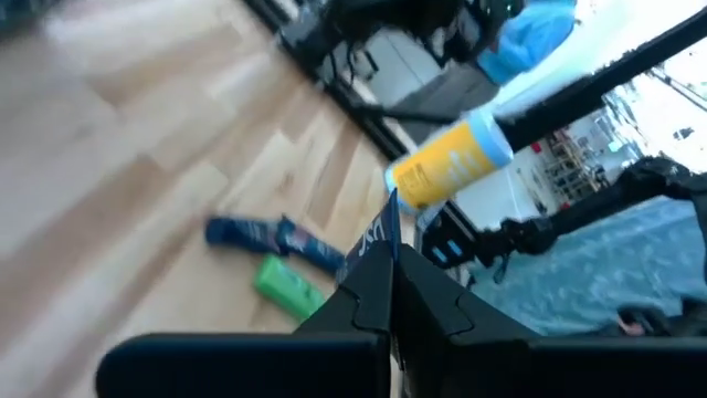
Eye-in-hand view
The spot at x=18, y=88 has a depth from the camera of 291 mm.
Along the camera's viewing axis, the spot at x=440, y=305 is 67 mm out.
Of the spot at x=48, y=233 and the spot at x=539, y=305, nearest the camera position is the spot at x=48, y=233.
Judging by eye, the spot at x=453, y=178 is 646 mm from the camera.
The direct distance between the spot at x=239, y=37 and the spot at x=48, y=233 works out to 427 mm.
Between the spot at x=326, y=306 and the spot at x=239, y=37, the one that lies farther from the camera is the spot at x=239, y=37.
The spot at x=539, y=305 and the spot at x=326, y=306 are 2513 mm apart.
